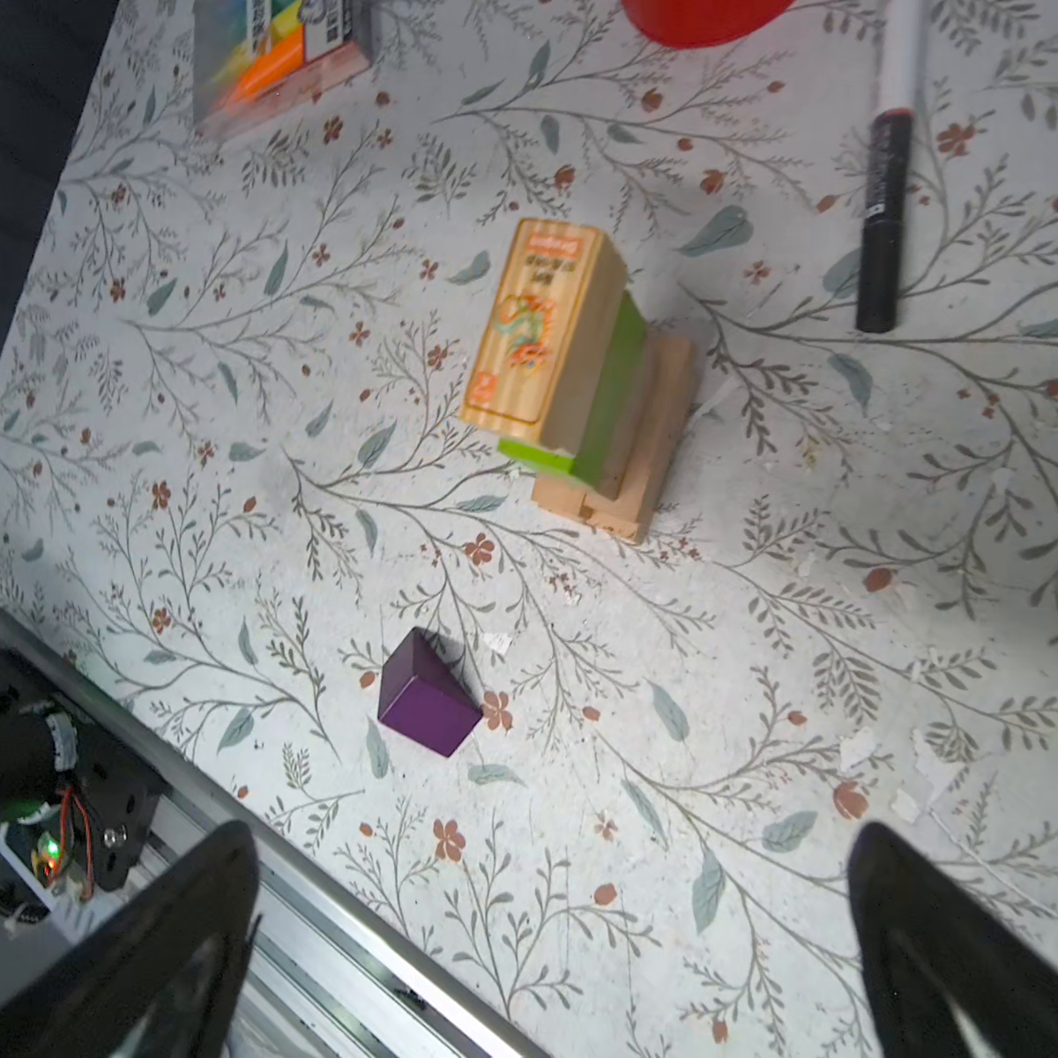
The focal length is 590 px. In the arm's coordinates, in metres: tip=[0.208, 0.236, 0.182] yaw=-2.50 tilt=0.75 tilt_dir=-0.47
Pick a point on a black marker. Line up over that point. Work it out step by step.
Black marker: at (893, 78)
Spot straight below the gripper: (702, 716)
Gap right in the picture ≈ 0.091 m
Gap up in the picture ≈ 0.239 m
Picture right, in the arm's axes = (cos(yaw), sin(yaw)) = (cos(-2.50), sin(-2.50)) = (-0.801, -0.598)
Picture up, in the arm's axes = (-sin(yaw), cos(yaw)) = (0.598, -0.801)
Move = gap right × picture right + gap up × picture up = 0.091 × (-0.801, -0.598) + 0.239 × (0.598, -0.801) = (0.070, -0.246) m
Target = tip + move = (0.208, 0.236) + (0.070, -0.246) = (0.278, -0.010) m
Length of the move = √(0.070² + (-0.246)²) = 0.256 m
Lined up to begin with (within 0.02 m)? 0.256 ≥ 0.02, so no
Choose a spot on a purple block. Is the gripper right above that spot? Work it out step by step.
Purple block: at (428, 707)
Spot straight below the gripper: (702, 716)
Gap right in the picture ≈ -0.123 m
Gap up in the picture ≈ 0.001 m
Picture right, in the arm's axes = (cos(yaw), sin(yaw)) = (cos(-2.50), sin(-2.50)) = (-0.801, -0.598)
Picture up, in the arm's axes = (-sin(yaw), cos(yaw)) = (0.598, -0.801)
Move = gap right × picture right + gap up × picture up = -0.123 × (-0.801, -0.598) + 0.001 × (0.598, -0.801) = (0.099, 0.073) m
Target = tip + move = (0.208, 0.236) + (0.099, 0.073) = (0.307, 0.309) m
Length of the move = √(0.099² + 0.073²) = 0.123 m
Lined up (within 0.02 m)? 0.123 ≥ 0.02, so no
